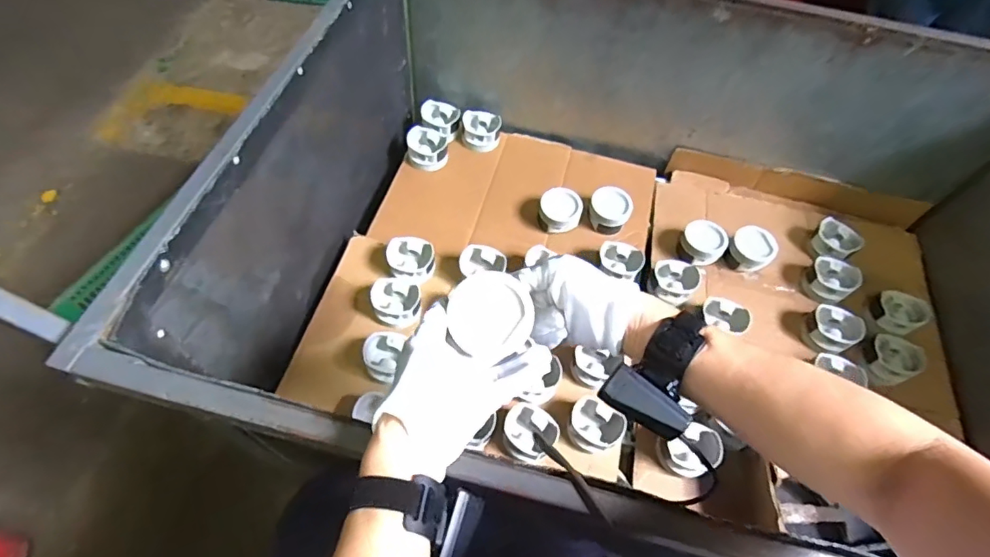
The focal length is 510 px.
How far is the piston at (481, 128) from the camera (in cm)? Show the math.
Edges: (481, 110), (481, 152)
True size ~ 8.5 cm
Apparent size = 152 - 110 = 42 px
Distance from the camera = focal length * true size / apparent size = 510 * 8.5 / 42 = 103.2 cm
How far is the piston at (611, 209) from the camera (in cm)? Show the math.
Edges: (611, 185), (611, 234)
True size ~ 8.9 cm
Apparent size = 234 - 185 = 49 px
Distance from the camera = focal length * true size / apparent size = 510 * 8.9 / 49 = 92.6 cm
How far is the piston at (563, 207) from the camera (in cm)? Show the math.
Edges: (561, 187), (561, 233)
True size ~ 8.4 cm
Apparent size = 233 - 187 = 46 px
Distance from the camera = focal length * true size / apparent size = 510 * 8.4 / 46 = 93.1 cm
